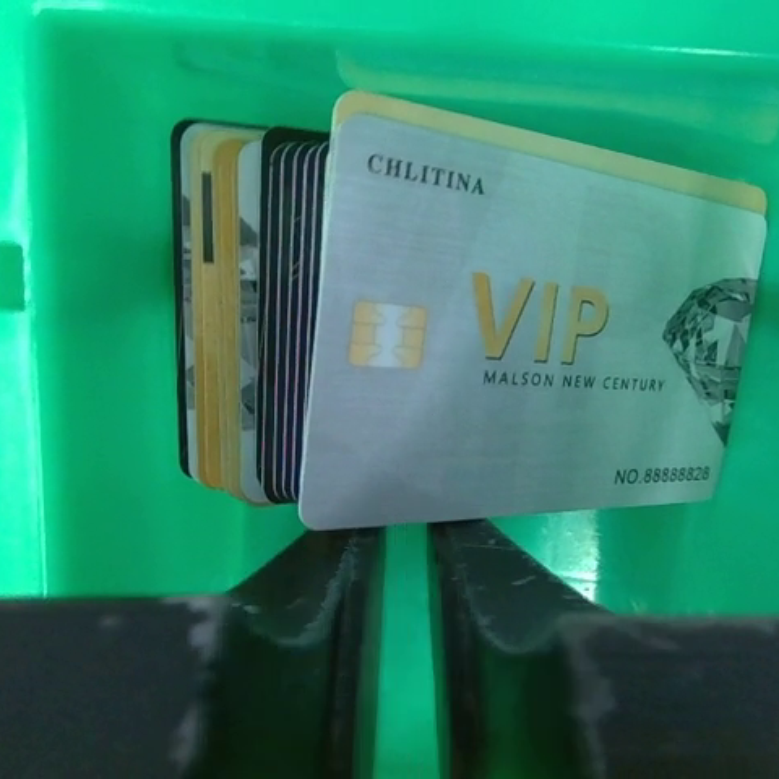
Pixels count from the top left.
L/R of the silver VIP card seen at (534, 325) w.r.t. gripper = right
depth of the silver VIP card seen at (534, 325) (meters) = 0.10
